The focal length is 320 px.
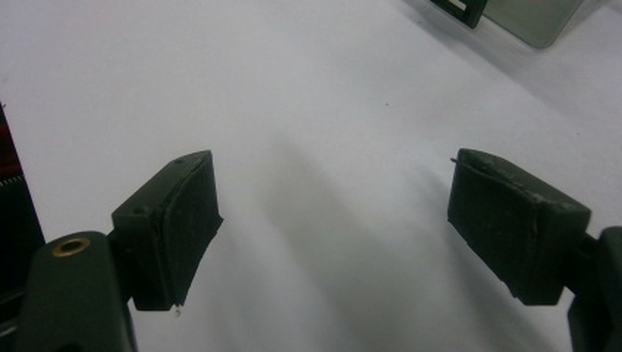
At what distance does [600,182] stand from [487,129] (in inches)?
1.46

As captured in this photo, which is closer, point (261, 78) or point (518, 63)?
point (518, 63)

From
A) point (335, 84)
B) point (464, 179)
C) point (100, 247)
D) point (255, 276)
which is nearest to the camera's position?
point (100, 247)

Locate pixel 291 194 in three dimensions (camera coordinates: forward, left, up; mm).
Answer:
(122, 7, -7)

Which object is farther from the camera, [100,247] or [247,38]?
[247,38]

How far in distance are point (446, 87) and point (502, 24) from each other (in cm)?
3.5

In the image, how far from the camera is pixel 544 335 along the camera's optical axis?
90 millimetres

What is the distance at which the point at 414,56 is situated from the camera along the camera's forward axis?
0.132 meters

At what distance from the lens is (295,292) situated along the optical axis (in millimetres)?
108

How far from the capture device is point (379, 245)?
0.356 feet

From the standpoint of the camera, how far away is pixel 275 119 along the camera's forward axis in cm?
13.5

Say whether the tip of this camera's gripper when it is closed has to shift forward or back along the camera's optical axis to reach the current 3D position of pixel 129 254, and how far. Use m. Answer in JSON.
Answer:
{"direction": "back", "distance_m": 0.045}

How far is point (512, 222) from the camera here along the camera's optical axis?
71 mm

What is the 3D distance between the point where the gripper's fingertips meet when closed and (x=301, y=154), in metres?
0.024

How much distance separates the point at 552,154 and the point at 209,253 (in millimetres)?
126

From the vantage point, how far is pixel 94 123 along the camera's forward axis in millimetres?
155

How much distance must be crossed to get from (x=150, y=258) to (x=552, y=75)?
14.4cm

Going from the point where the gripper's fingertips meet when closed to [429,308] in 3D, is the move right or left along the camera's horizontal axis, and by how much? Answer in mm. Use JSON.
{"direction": "right", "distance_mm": 28}

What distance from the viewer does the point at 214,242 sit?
121 millimetres

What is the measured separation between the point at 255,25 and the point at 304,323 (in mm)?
135

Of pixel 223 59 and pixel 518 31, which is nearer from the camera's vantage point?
pixel 518 31

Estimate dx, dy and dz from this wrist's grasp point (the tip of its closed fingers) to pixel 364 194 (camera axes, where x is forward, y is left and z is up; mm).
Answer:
(3, -11, 0)

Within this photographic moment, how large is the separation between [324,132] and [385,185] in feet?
0.105

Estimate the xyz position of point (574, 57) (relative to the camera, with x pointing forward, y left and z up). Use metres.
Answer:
(0.117, -0.098, 0.044)

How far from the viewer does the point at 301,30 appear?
14.9cm

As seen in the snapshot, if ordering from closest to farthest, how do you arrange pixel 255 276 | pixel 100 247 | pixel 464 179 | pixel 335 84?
1. pixel 100 247
2. pixel 464 179
3. pixel 255 276
4. pixel 335 84

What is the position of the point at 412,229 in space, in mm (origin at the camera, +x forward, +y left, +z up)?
(108, -35, -18)
